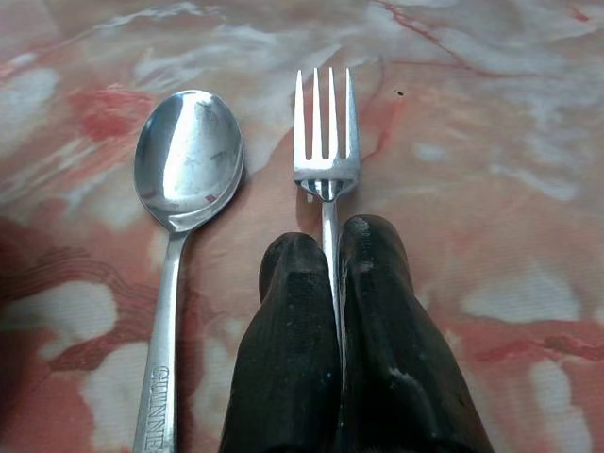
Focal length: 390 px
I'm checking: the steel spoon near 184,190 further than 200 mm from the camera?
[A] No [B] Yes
[A]
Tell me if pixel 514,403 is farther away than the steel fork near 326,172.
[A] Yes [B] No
[B]
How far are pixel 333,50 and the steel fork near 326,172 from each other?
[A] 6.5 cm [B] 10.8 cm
[B]
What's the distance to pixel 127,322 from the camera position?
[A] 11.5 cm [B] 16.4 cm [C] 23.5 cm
[A]
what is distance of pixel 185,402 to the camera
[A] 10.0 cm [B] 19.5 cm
[A]
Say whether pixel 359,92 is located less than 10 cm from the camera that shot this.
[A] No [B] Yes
[A]
